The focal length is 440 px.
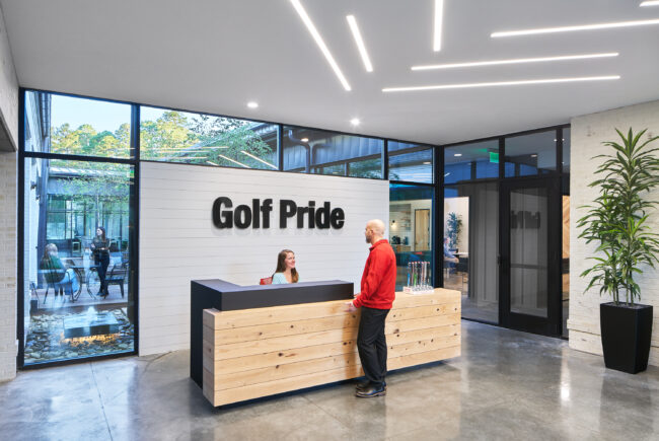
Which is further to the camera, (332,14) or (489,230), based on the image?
(489,230)

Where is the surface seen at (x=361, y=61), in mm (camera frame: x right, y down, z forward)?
(281, -1399, 3910)

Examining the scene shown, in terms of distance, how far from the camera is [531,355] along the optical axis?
5289mm

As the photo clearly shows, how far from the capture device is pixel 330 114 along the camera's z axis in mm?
5699

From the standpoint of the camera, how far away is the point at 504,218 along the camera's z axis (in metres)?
6.79

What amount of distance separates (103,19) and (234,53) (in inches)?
39.5

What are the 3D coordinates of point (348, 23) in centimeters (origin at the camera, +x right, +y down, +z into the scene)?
(14, -143, 322)

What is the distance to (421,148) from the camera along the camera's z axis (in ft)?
25.4

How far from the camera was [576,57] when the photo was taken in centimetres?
378

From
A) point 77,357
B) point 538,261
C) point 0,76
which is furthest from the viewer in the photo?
point 538,261

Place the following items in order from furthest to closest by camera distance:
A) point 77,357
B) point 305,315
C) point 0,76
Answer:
point 77,357 > point 305,315 > point 0,76

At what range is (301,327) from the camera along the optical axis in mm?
3863

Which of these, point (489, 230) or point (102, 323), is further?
point (489, 230)

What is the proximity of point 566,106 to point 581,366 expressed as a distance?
298 cm

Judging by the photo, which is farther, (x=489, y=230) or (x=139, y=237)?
(x=489, y=230)

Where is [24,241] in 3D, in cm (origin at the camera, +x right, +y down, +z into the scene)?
(-319, 22, 466)

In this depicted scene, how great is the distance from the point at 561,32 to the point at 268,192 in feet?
12.8

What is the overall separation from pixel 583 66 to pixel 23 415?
18.3 feet

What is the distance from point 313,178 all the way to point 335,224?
76 cm

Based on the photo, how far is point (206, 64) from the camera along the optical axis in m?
4.04

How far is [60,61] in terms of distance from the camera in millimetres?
3955

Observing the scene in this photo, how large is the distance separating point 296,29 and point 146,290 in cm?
349

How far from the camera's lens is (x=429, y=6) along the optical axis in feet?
9.66
